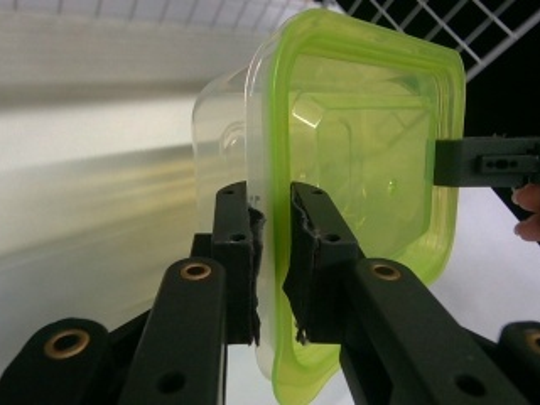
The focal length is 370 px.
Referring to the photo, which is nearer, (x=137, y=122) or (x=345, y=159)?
(x=345, y=159)

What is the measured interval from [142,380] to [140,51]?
25.4cm

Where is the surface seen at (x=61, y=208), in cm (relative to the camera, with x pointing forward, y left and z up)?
(16.5, 9.9, -0.3)

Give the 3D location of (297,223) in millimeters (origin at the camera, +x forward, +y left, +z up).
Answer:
(93, -7, -5)

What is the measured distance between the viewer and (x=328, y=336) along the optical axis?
0.086m

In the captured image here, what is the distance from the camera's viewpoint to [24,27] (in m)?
0.207

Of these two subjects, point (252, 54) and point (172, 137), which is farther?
point (252, 54)

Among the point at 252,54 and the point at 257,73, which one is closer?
the point at 257,73

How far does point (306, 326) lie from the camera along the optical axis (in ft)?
0.282

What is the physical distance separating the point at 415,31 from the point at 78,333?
0.365m

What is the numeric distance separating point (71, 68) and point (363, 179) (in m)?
0.182

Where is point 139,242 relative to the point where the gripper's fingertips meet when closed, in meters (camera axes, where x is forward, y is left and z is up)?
(0.079, 0.069, -0.014)

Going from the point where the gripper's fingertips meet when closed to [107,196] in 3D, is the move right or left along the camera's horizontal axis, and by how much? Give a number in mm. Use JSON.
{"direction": "left", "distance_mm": 82}

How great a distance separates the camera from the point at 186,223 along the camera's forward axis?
214 mm

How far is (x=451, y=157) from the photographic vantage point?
0.641 feet

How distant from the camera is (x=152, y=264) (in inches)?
7.52

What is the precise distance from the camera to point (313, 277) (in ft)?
0.265

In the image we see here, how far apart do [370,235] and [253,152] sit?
0.367 ft

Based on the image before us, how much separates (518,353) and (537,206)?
0.631ft

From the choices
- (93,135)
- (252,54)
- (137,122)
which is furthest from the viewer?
(252,54)

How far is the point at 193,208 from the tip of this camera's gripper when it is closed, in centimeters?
10.9

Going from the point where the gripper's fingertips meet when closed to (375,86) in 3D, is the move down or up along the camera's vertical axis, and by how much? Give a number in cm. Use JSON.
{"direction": "up", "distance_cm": 6.4}

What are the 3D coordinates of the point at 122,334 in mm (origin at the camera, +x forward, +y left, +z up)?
(63, 26, -24)

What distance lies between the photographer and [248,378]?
0.187 metres

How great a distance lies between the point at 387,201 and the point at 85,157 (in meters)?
0.160

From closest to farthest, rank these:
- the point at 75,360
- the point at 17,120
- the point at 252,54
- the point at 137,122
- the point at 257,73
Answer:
the point at 75,360, the point at 257,73, the point at 17,120, the point at 137,122, the point at 252,54

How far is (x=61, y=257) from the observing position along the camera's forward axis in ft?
0.548
